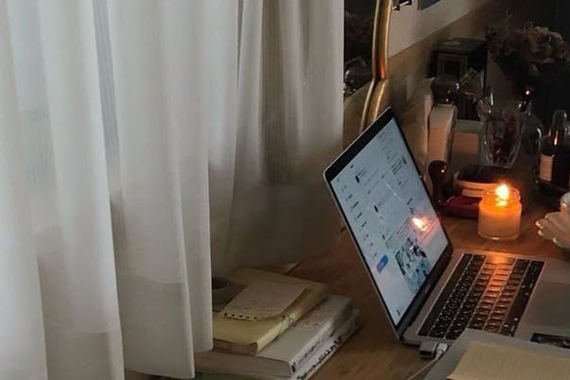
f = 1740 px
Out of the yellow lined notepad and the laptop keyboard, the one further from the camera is the laptop keyboard.
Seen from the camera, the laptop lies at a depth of 2.17 m.
